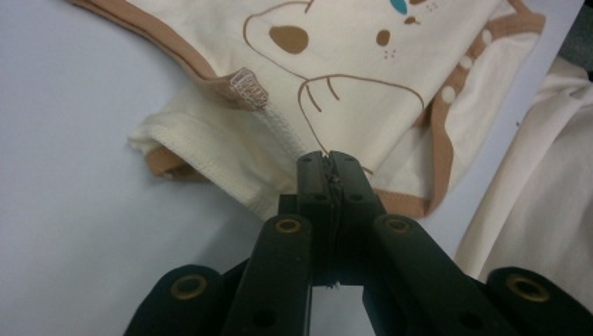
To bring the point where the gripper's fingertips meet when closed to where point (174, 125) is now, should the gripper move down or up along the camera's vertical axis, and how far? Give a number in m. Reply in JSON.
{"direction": "up", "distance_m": 0.023}

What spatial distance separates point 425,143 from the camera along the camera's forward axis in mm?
151

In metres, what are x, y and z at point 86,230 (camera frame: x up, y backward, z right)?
(-0.025, -0.121, -0.084)

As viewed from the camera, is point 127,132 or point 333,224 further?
point 127,132

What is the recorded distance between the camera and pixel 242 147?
0.120m

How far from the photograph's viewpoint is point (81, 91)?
0.142 m

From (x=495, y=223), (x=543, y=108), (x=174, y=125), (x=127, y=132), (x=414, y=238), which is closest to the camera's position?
(x=414, y=238)

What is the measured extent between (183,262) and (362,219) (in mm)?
79

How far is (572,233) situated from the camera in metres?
0.156

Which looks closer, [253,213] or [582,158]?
[253,213]

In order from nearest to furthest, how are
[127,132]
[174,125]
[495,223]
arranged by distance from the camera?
[174,125]
[127,132]
[495,223]

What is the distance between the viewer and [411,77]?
15.6 centimetres

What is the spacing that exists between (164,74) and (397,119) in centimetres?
11.6

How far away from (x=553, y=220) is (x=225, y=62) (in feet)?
0.634

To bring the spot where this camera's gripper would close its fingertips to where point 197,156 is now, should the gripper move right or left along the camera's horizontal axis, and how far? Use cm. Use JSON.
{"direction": "left", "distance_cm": 4.5}

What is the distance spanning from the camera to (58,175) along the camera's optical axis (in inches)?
5.01

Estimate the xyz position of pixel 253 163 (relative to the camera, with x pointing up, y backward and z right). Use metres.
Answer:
(0.002, -0.118, -0.017)

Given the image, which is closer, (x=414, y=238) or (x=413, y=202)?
(x=414, y=238)

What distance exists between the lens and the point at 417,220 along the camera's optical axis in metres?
0.139

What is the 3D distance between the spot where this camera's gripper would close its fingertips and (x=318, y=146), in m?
0.026

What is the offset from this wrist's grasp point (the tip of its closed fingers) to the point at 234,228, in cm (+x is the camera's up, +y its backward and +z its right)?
(-1.8, -1.3, -3.6)

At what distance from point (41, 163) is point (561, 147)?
0.280m

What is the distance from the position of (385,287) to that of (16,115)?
0.168 meters

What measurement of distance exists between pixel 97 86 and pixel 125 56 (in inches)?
0.81

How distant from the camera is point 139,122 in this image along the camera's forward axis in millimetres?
140

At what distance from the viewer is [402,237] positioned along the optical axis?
68 mm

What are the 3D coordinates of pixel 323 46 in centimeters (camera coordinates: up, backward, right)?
(6.5, -16.3, 1.4)
